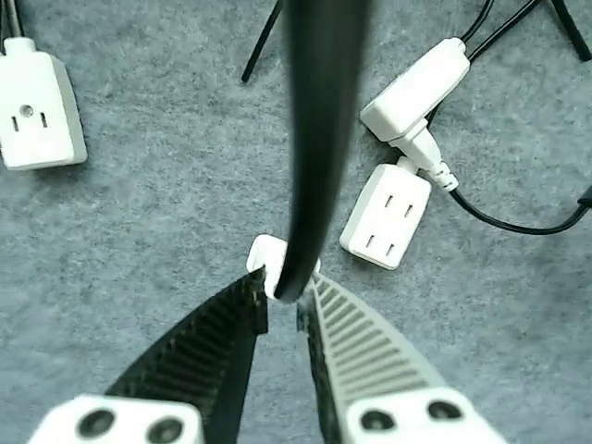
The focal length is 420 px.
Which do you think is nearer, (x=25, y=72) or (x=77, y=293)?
(x=25, y=72)

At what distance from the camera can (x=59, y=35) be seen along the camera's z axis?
0.194 metres

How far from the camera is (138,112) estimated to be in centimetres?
20.4

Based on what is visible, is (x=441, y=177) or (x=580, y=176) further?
(x=580, y=176)

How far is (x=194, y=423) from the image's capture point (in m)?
0.072

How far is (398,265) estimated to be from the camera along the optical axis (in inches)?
9.27

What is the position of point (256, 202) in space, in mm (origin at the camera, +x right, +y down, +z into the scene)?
(-20, -10, 218)

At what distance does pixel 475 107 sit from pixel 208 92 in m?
0.139

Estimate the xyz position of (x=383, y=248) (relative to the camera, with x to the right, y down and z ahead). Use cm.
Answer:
(4.4, 1.3, 21.1)

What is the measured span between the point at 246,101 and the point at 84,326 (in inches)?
5.65

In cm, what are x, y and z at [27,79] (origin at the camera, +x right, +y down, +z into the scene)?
(-11.5, -6.1, 17.9)

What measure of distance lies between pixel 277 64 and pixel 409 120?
0.233ft

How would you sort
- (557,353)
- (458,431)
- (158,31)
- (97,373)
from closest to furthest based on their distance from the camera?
1. (458,431)
2. (158,31)
3. (97,373)
4. (557,353)

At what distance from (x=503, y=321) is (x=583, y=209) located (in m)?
0.078

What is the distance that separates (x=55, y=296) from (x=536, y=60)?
280 mm

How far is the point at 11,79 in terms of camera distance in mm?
178

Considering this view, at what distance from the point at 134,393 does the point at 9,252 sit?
0.170m

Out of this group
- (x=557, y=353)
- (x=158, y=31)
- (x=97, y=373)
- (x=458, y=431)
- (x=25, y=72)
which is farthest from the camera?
(x=557, y=353)

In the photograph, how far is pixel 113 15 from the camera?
0.195 m

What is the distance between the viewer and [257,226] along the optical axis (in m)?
0.221

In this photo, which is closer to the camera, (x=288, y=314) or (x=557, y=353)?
(x=288, y=314)

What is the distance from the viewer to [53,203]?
20.6cm

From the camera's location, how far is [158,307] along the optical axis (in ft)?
0.730
